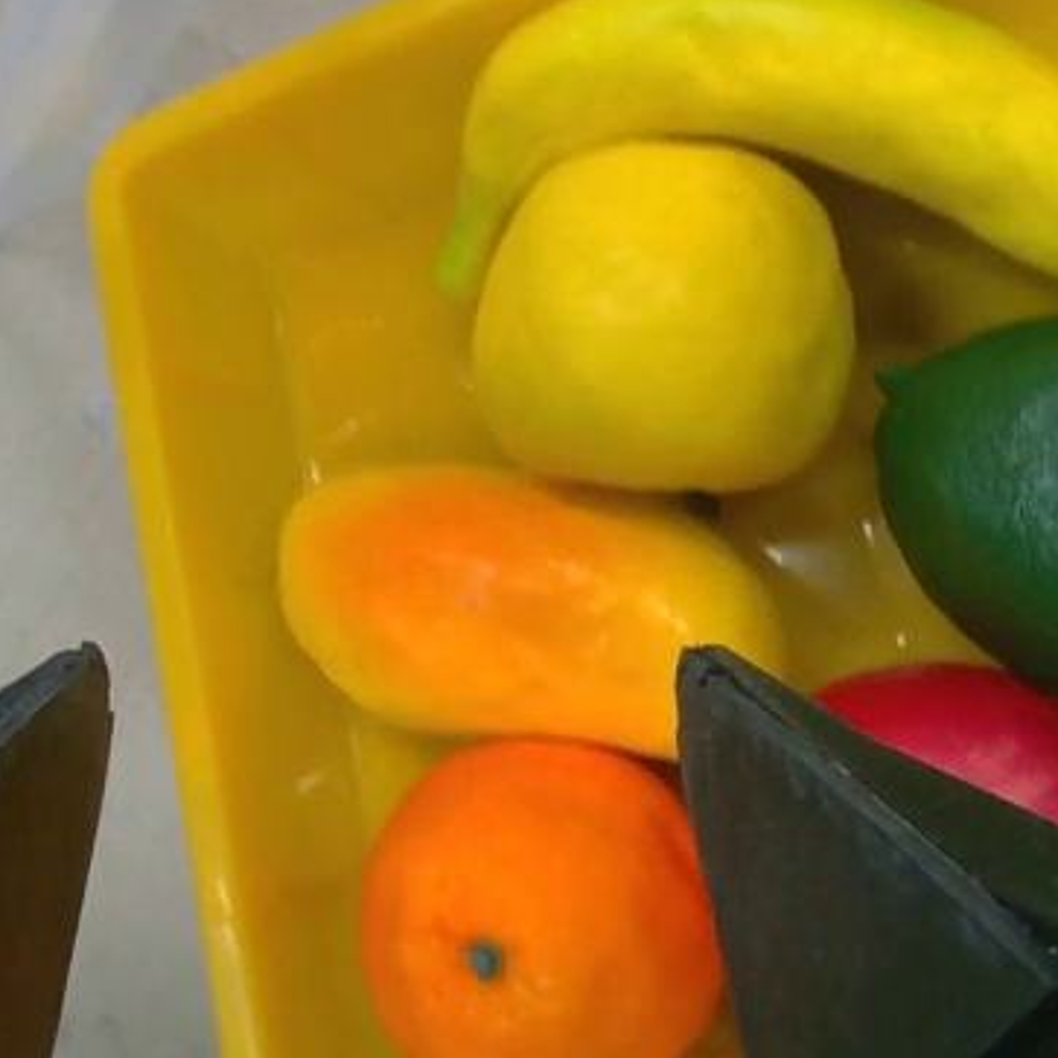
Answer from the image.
Operator: Locate the banana with one point.
Robot: (843, 80)
Operator: Give the pixel coordinates of a yellow tray.
Robot: (173, 336)
Operator: Locate a mango and estimate the distance from the camera (mm).
Robot: (494, 601), 263 mm
